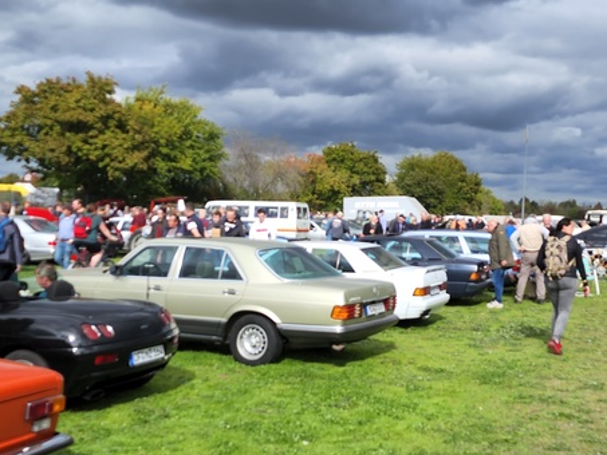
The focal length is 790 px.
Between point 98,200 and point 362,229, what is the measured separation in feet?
98.2

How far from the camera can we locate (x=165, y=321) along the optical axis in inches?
310

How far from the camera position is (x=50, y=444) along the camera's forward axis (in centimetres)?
464

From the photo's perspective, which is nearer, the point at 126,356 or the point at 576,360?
the point at 126,356

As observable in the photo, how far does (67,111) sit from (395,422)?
50.9 metres

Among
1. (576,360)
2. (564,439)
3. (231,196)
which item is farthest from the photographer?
(231,196)

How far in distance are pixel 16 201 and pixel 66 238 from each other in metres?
37.9

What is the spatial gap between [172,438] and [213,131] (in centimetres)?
6331

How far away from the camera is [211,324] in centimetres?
970

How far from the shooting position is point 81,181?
5799 cm

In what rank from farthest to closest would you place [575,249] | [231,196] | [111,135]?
1. [231,196]
2. [111,135]
3. [575,249]

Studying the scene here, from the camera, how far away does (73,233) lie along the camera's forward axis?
62.4 feet

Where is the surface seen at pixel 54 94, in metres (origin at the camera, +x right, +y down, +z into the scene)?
(-16.70, -8.95, 55.92)

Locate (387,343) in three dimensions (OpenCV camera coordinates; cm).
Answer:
(124, 170, 1141)

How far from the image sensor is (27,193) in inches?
2256

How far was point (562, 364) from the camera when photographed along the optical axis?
32.5ft

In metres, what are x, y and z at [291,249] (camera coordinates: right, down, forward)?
(-0.14, 0.29, 10.03)

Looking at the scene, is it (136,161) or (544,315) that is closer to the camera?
(544,315)

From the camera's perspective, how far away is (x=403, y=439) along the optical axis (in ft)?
21.5

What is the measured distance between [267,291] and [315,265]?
3.11ft

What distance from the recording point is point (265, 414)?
24.1 feet

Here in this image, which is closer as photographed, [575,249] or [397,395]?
[397,395]

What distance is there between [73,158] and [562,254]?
4921 cm
